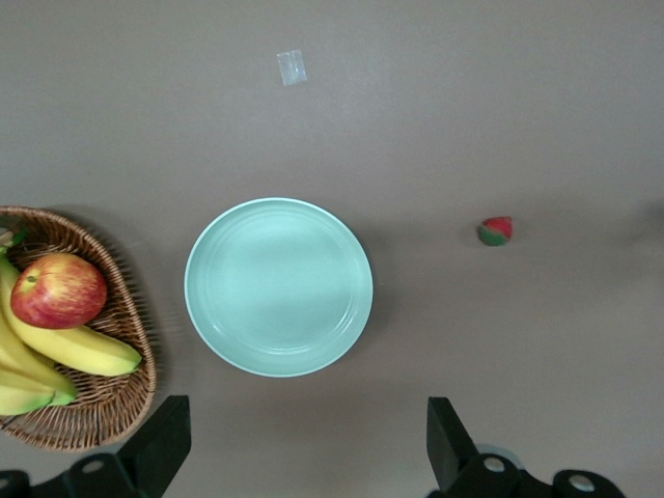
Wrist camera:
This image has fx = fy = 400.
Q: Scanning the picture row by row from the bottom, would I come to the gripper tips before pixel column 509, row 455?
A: no
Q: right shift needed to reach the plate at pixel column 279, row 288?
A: no
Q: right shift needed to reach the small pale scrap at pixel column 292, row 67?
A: no
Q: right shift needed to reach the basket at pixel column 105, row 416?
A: no
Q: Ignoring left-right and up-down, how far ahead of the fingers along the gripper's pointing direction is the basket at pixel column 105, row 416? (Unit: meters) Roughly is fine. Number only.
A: 0.29
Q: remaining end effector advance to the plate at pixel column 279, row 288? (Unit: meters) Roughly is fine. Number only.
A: 0.28
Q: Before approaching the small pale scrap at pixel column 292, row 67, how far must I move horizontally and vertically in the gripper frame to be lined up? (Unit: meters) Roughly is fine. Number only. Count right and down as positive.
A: (-0.03, -0.22)
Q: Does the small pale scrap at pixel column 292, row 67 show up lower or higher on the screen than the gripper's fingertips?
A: higher
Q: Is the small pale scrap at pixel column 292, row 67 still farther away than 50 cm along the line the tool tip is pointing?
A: no
